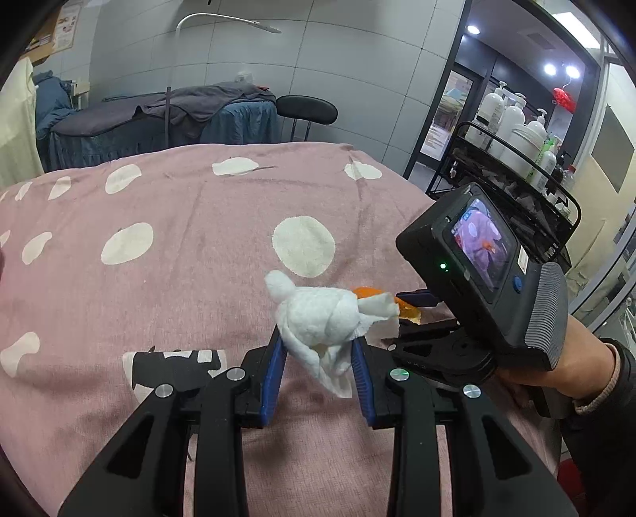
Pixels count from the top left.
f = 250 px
- Can you tell how much farther the camera is from the spot at (491, 162) than from the spot at (170, 167) in cm? Roughly is fine.
= 24
- Range to the spot at (480, 377) in cm? Roughly is fine.
= 10
- Do you think the spot at (194, 226) or the spot at (348, 468) is closer to the camera?
= spot at (348, 468)
- What's the straight distance from the spot at (348, 468) over to the spot at (194, 226) in cm? Roughly is fine.
= 25
- Compute the depth of the spot at (413, 273) in camera coordinates. [cm] Roughly is fine.
= 27
